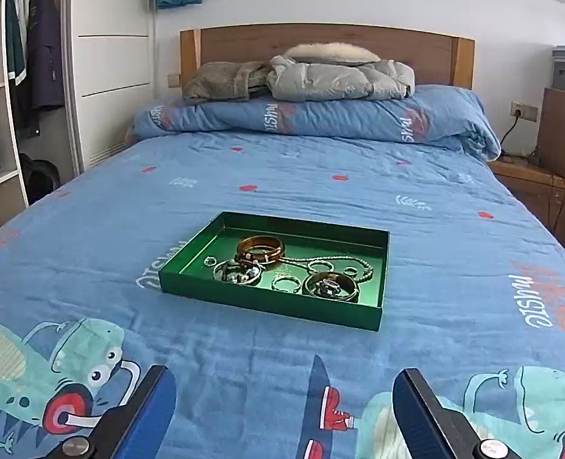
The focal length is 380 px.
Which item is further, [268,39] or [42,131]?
[268,39]

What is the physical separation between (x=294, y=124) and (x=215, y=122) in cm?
33.8

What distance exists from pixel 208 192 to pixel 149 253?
294 mm

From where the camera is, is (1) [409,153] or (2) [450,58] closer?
(1) [409,153]

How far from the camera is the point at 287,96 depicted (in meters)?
1.464

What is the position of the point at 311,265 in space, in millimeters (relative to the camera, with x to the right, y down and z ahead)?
(43, 54, 565)

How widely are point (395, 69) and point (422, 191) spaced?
83.8 centimetres

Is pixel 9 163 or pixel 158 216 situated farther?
pixel 9 163

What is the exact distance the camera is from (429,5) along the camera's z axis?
1598 mm

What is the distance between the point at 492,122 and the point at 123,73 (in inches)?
78.63

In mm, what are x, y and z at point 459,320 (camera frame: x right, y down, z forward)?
(232, 114, 442)

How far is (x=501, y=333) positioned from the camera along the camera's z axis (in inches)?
16.21

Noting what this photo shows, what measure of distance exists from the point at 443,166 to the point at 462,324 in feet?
2.937

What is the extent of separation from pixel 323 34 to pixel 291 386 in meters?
1.832

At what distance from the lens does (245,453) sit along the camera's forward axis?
0.286m

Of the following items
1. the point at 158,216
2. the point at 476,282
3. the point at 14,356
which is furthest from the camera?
the point at 158,216

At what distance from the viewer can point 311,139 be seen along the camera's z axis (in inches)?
56.97

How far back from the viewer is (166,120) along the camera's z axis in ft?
5.084

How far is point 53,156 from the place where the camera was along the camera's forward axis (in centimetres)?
158.4

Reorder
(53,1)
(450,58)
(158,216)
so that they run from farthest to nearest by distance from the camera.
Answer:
(450,58), (53,1), (158,216)

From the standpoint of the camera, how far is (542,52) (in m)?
1.527

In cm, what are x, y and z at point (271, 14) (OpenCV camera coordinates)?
(-6.0, -116.5, 179.6)

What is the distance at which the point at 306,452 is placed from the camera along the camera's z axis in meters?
0.287
